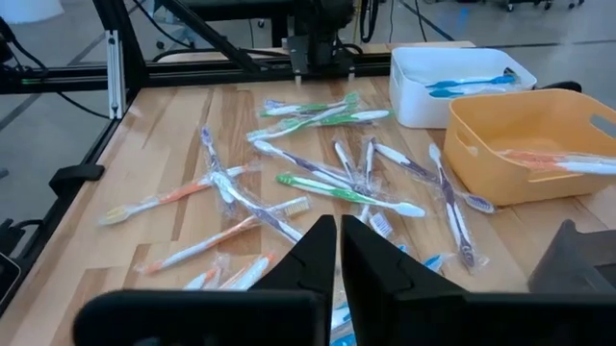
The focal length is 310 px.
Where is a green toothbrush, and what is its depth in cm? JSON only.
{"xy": [311, 185], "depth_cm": 39.2}
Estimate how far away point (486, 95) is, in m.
0.423
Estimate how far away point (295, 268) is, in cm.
6.7
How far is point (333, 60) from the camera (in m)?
0.622
